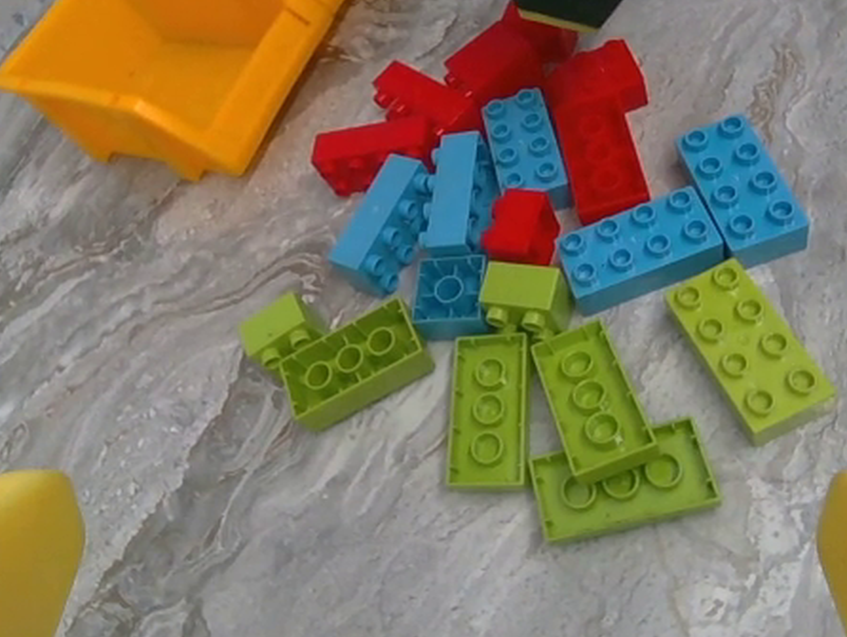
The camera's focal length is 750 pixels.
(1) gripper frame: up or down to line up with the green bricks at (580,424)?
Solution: down
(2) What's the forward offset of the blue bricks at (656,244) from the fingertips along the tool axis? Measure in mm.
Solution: 209
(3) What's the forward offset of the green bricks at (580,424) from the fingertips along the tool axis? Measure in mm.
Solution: 158
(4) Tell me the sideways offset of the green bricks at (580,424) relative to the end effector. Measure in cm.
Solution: right 5.2
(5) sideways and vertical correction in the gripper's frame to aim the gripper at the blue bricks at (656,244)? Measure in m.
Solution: right 0.087 and down 0.065
